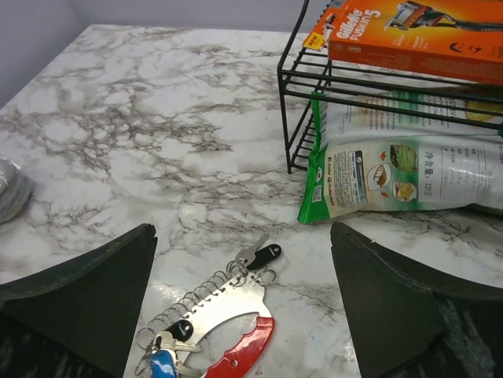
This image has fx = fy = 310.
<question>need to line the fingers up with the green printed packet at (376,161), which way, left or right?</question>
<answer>right</answer>
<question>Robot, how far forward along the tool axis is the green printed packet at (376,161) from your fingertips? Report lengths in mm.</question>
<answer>152 mm</answer>
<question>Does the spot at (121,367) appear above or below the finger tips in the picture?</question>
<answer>below</answer>
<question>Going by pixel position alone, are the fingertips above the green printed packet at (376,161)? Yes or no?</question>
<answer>no</answer>
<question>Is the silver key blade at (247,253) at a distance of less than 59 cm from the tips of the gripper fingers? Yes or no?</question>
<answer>yes</answer>
